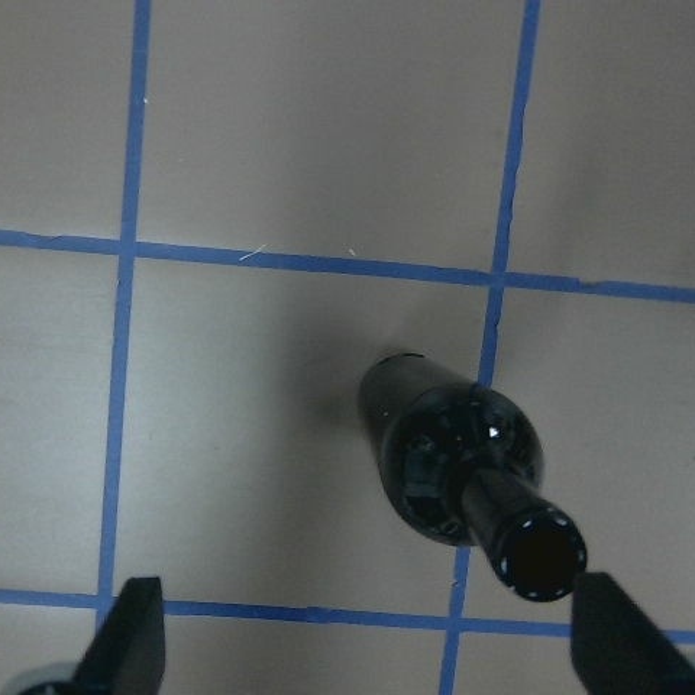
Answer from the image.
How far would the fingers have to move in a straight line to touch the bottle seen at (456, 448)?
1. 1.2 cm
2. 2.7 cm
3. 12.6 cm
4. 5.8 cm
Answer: 3
